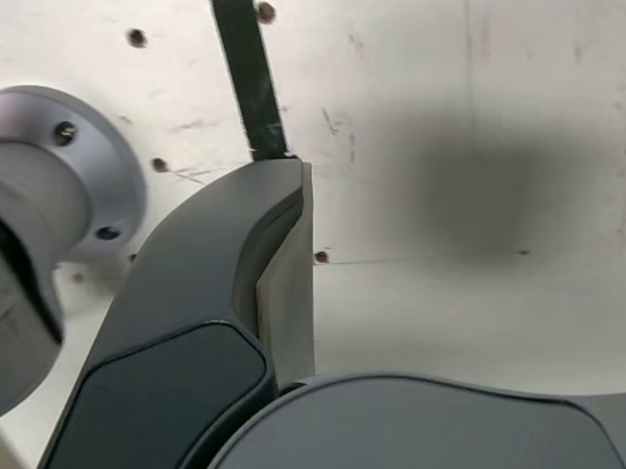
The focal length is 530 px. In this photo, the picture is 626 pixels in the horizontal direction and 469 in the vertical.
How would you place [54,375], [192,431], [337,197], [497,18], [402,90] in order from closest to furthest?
[192,431] < [497,18] < [402,90] < [337,197] < [54,375]

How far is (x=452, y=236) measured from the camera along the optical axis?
28.4 centimetres

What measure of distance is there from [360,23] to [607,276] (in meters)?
0.190

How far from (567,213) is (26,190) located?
261mm

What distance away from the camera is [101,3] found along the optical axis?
232 millimetres

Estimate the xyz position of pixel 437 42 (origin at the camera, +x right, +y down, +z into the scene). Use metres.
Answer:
(0.054, -0.084, 0.231)

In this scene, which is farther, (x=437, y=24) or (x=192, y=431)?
(x=437, y=24)

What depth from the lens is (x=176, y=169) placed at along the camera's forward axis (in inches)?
10.85

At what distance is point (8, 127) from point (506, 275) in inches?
10.70

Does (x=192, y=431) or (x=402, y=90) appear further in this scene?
(x=402, y=90)

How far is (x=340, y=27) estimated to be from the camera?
230 mm

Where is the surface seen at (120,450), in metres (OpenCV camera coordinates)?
(-0.023, 0.026, 0.061)

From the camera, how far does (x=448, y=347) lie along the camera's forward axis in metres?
0.328

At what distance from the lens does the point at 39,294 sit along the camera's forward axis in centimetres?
22.4

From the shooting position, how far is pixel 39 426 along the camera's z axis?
1.335 feet

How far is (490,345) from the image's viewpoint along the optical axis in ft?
1.063

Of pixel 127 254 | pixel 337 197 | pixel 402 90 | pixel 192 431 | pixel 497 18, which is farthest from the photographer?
pixel 127 254

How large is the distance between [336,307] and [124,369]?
25.1cm

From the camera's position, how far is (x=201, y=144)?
26.7 centimetres

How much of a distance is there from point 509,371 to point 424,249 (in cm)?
10.9

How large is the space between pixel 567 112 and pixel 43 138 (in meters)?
0.250

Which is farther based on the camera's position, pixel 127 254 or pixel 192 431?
pixel 127 254

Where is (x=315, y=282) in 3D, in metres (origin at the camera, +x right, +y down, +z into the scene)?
(0.001, 0.028, 0.308)
